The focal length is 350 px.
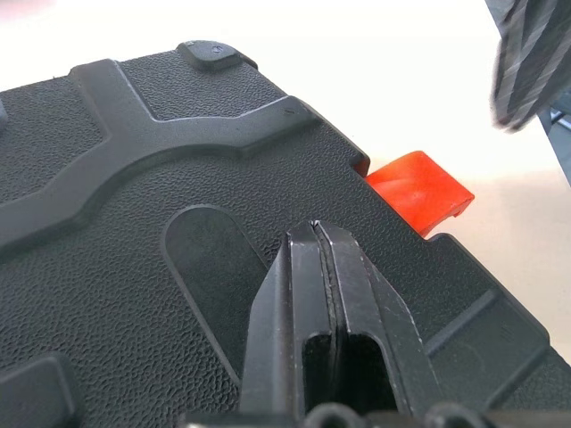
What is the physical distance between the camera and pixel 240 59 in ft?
0.534

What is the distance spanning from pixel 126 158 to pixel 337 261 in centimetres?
8.3

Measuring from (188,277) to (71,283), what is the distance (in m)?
0.030

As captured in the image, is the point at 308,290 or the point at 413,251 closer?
the point at 308,290

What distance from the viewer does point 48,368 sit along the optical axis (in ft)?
0.258

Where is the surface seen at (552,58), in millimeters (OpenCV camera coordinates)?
(83, -49, 109)

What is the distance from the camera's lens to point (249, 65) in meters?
0.163

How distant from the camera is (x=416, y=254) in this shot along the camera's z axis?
0.110 m

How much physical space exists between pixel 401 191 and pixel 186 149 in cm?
7.8

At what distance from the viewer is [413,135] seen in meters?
0.232

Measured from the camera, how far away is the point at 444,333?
0.315 feet

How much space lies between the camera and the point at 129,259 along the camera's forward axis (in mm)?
97

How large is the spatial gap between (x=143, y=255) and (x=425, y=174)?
10.2cm

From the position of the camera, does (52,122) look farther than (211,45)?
No

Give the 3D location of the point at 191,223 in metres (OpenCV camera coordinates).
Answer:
(-0.028, 0.003, 0.106)

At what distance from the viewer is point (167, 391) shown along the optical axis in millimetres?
79

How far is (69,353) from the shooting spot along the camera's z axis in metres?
0.083

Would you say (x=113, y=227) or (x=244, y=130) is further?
(x=244, y=130)

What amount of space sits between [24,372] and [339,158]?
0.367 feet

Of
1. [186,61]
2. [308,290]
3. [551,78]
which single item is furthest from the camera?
[186,61]

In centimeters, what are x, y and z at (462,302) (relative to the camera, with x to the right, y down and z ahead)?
(5.1, 2.6, 10.2)

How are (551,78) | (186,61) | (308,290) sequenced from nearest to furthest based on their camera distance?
1. (308,290)
2. (551,78)
3. (186,61)

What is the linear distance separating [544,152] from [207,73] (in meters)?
0.228
